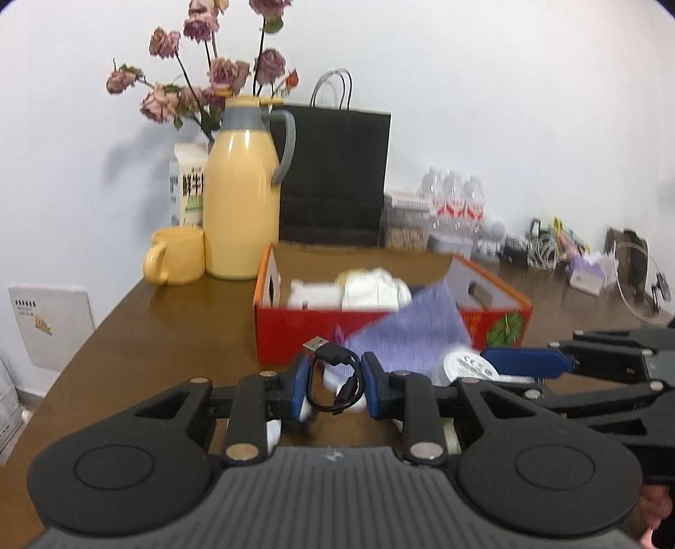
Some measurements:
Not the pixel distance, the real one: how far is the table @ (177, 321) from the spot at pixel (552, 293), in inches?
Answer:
29.6 in.
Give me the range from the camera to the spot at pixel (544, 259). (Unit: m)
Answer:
0.809 m.
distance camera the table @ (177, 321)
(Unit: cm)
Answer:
37.4 cm.
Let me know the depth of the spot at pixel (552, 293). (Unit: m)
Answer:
0.613 m.
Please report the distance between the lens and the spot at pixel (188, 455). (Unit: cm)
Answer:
5.4 cm.
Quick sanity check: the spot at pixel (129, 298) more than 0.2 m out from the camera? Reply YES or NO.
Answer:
YES.
